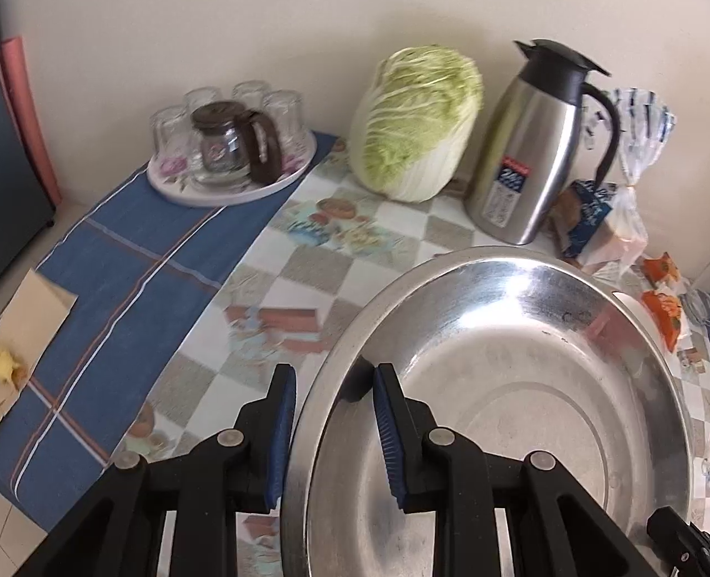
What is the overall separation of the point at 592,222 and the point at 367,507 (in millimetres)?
438

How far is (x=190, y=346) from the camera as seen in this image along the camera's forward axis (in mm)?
295

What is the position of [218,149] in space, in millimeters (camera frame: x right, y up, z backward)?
(-174, 180, -390)

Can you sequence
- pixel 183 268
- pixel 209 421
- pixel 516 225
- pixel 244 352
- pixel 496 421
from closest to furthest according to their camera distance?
1. pixel 496 421
2. pixel 209 421
3. pixel 244 352
4. pixel 183 268
5. pixel 516 225

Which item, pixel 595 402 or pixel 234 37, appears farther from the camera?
pixel 234 37

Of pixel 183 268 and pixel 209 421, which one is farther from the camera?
pixel 183 268

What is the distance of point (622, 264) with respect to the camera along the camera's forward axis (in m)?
0.375

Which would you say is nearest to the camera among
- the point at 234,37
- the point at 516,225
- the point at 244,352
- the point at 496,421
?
the point at 496,421

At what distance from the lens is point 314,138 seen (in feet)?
1.723

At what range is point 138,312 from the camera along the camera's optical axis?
1.012 feet

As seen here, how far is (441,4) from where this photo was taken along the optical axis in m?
0.349

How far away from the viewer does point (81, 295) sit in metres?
0.308

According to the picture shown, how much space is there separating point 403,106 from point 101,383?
428 millimetres

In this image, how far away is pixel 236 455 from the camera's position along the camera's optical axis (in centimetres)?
7.1

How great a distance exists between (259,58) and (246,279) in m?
0.423

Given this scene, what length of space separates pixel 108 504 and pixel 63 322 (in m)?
0.365

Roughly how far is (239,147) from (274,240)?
14.2 centimetres

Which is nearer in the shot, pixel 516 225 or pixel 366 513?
pixel 366 513

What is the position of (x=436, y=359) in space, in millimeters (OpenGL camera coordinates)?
(36, -31, -143)

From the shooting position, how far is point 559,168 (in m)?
0.354

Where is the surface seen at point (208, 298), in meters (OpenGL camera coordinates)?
(-0.152, -0.011, -0.330)

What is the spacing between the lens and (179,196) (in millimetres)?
416

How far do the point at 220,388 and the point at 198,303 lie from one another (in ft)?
0.326
